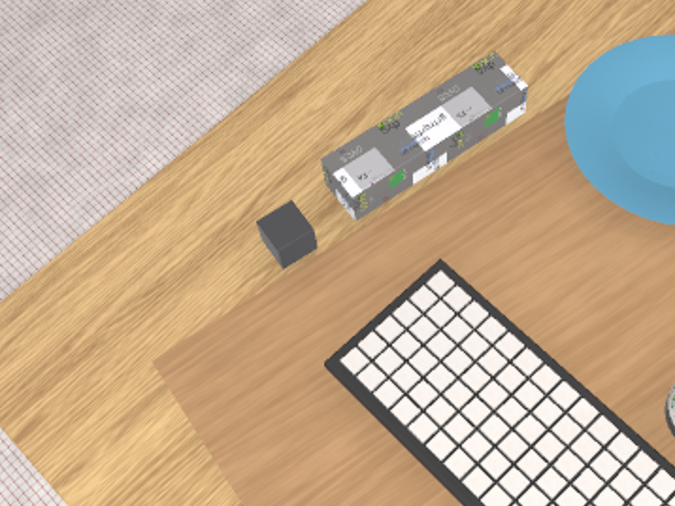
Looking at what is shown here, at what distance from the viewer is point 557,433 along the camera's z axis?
0.800 m

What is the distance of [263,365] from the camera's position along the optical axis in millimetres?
863

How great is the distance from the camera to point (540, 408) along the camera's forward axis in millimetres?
809

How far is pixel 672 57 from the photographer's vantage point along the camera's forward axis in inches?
37.53

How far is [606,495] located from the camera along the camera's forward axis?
2.544 feet

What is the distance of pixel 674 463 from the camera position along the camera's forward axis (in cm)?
79.9

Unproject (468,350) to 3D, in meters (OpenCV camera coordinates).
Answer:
(0.102, 0.076, 0.836)

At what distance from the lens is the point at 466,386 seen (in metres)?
0.826

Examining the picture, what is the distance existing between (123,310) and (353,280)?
0.194m

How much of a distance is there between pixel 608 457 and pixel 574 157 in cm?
26.2

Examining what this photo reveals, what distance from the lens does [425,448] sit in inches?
31.74

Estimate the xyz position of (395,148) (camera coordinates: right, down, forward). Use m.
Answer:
(0.049, -0.088, 0.900)

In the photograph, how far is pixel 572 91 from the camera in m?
0.941

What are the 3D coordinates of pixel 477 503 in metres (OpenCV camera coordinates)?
(0.103, 0.182, 0.784)
